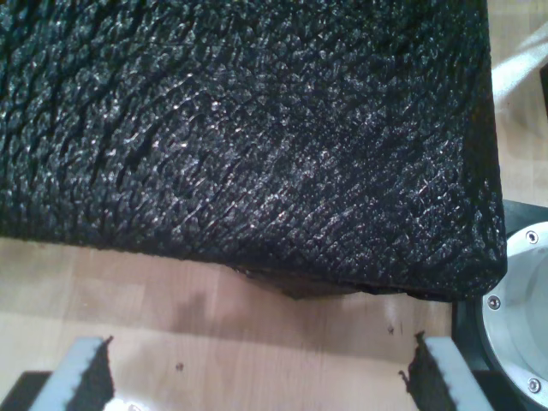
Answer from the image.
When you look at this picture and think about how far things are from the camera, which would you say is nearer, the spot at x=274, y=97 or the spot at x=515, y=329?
Of the spot at x=274, y=97 and the spot at x=515, y=329, the shallower in depth is the spot at x=274, y=97.
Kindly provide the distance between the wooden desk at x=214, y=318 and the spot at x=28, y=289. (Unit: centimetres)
Taking depth into account, the wooden desk at x=214, y=318 and the spot at x=28, y=289 are 10.6cm apart.
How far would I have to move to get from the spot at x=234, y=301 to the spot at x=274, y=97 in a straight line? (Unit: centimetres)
The actual distance between the spot at x=234, y=301 and the spot at x=274, y=97 is close to 13.0cm.
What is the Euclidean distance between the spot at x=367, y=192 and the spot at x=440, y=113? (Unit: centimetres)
The estimated distance from the spot at x=440, y=113 to the spot at x=367, y=192 is 6.3cm.
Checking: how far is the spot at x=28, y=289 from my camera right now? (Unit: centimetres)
The spot at x=28, y=289 has a depth from the camera of 29.8cm.
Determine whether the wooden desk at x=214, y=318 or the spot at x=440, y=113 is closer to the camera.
Looking at the wooden desk at x=214, y=318 and the spot at x=440, y=113, what sits nearer the lens is the spot at x=440, y=113.
